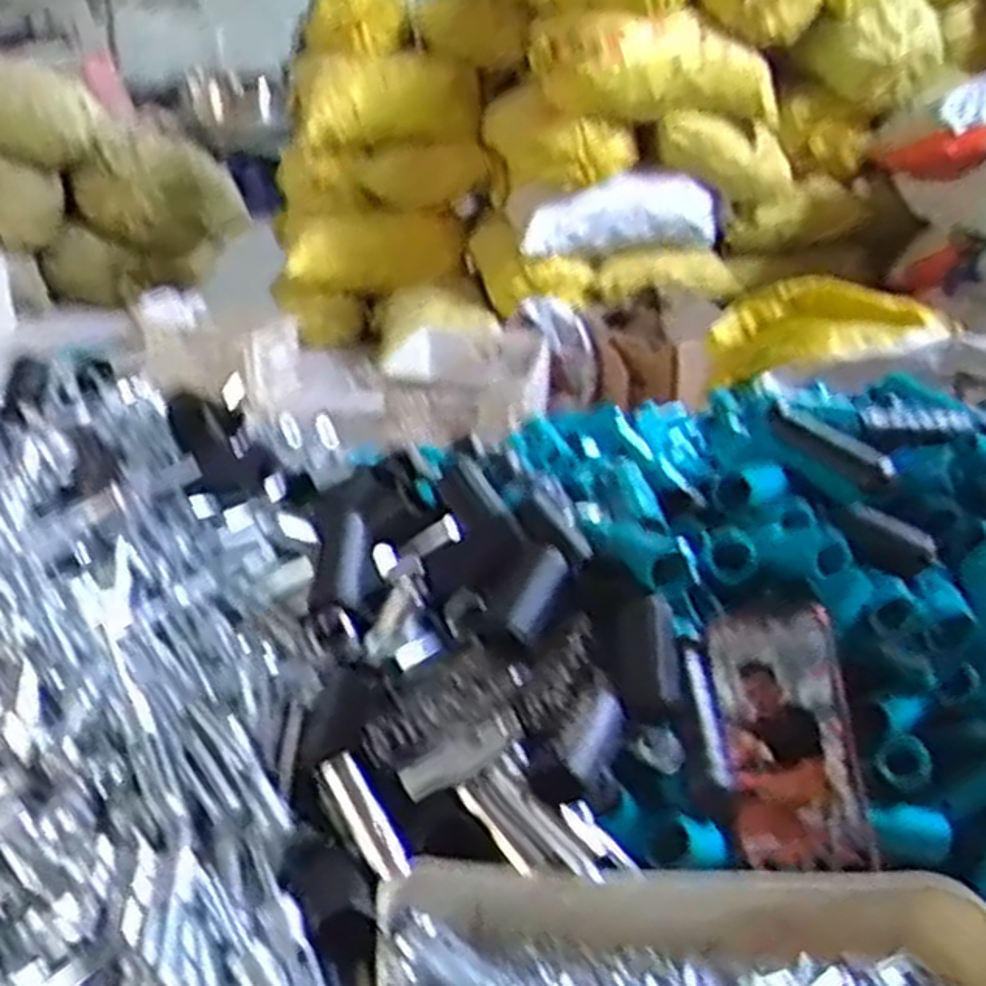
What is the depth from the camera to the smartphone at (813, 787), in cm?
63.0
